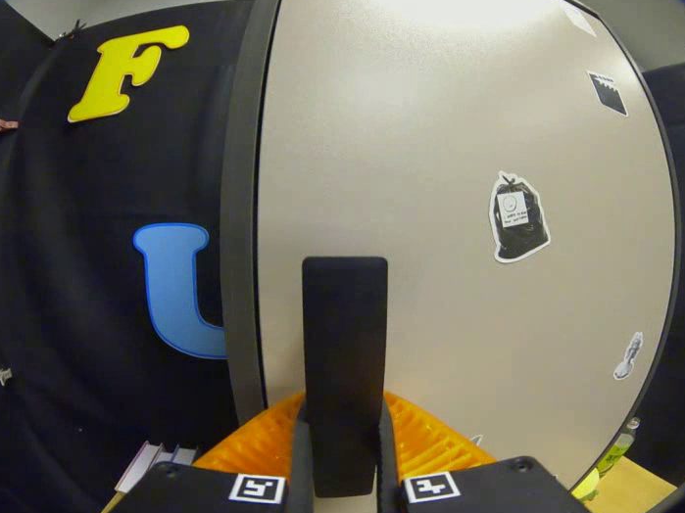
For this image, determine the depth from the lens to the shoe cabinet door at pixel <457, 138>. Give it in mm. That's 148 millimeters.
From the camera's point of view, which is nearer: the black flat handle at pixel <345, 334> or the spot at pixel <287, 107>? Looks like the black flat handle at pixel <345, 334>.
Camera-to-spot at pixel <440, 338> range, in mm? Around 154 millimeters.
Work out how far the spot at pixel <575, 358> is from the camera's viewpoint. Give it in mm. 166 millimeters from the camera.
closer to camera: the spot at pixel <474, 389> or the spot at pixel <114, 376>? The nearer one is the spot at pixel <474, 389>.
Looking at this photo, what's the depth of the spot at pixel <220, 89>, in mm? 536 millimeters or so.
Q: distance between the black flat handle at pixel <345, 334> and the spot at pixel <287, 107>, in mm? Around 123 millimeters.
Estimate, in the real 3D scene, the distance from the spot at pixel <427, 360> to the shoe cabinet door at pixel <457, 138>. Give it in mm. They're about 133 millimeters apart.
